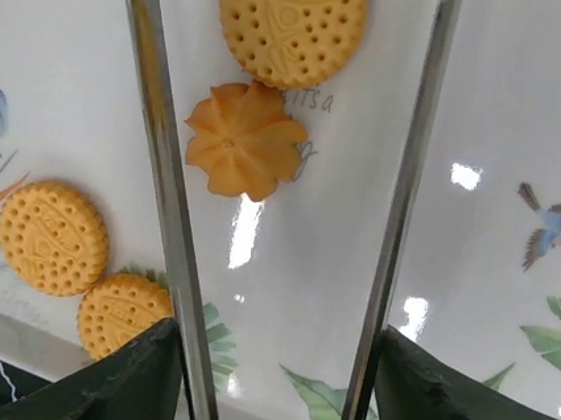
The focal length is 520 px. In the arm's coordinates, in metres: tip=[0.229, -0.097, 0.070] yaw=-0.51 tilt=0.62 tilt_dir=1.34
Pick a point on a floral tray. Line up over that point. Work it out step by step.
Floral tray: pixel (547, 93)
Going straight down, the gripper lands at: (306, 280)
Offset right in the picture ~ 0.078 m
Offset up in the picture ~ 0.070 m
Picture right, in the arm's axes = (cos(yaw), sin(yaw)) = (cos(-0.51), sin(-0.51)) = (0.873, -0.488)
Picture up, in the arm's axes = (-sin(yaw), cos(yaw)) = (0.488, 0.873)
Move = offset right * picture right + offset up * picture up = 0.078 * (0.873, -0.488) + 0.070 * (0.488, 0.873) = (0.102, 0.023) m
Goal = tip + move = (0.229, -0.097) + (0.102, 0.023) = (0.331, -0.074) m
Length of the move = sqrt(0.102**2 + 0.023**2) = 0.105 m
Lined up to begin with (within 0.02 m)? 0.105 >= 0.02, so no
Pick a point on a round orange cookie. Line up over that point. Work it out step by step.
Round orange cookie: pixel (295, 13)
Going straight down, the gripper lands at: (306, 280)
Offset right in the picture ~ -0.004 m
Offset up in the picture ~ 0.093 m
Picture right, in the arm's axes = (cos(yaw), sin(yaw)) = (cos(-0.51), sin(-0.51)) = (0.873, -0.488)
Picture up, in the arm's axes = (-sin(yaw), cos(yaw)) = (0.488, 0.873)
Move = offset right * picture right + offset up * picture up = -0.004 * (0.873, -0.488) + 0.093 * (0.488, 0.873) = (0.042, 0.083) m
Goal = tip + move = (0.229, -0.097) + (0.042, 0.083) = (0.271, -0.014) m
Length of the move = sqrt(0.042**2 + 0.083**2) = 0.093 m
Lined up to begin with (within 0.02 m)? 0.093 >= 0.02, so no
